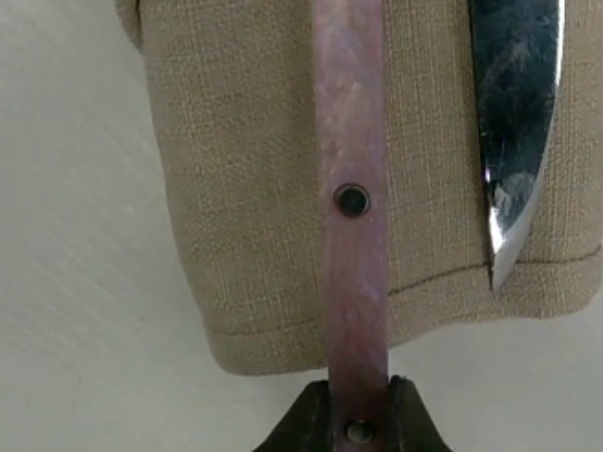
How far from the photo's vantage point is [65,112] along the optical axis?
0.506ft

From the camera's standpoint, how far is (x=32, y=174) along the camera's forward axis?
16.0 cm

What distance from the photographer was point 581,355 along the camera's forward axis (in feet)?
0.62

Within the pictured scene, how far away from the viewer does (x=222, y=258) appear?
145 mm

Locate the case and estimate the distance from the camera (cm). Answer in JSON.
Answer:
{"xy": [241, 132], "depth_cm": 13.5}

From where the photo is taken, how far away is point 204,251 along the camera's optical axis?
0.474 ft

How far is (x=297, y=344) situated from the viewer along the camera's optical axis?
0.489ft

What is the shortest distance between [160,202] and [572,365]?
117 millimetres

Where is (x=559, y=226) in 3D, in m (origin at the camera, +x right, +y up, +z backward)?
(0.054, 0.000, -0.147)

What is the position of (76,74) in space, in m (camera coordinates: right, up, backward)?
(-0.043, 0.029, -0.151)

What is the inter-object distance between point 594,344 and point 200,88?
125 mm

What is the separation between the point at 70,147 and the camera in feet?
0.52

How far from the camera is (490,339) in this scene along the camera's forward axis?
0.606 feet

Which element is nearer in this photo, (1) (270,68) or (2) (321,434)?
(2) (321,434)

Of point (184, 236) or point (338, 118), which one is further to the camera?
point (184, 236)

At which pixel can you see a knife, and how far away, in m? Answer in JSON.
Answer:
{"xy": [517, 41], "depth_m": 0.128}

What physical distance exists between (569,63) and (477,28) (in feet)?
0.06

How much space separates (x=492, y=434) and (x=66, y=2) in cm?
15.2

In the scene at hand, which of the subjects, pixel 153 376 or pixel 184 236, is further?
pixel 153 376
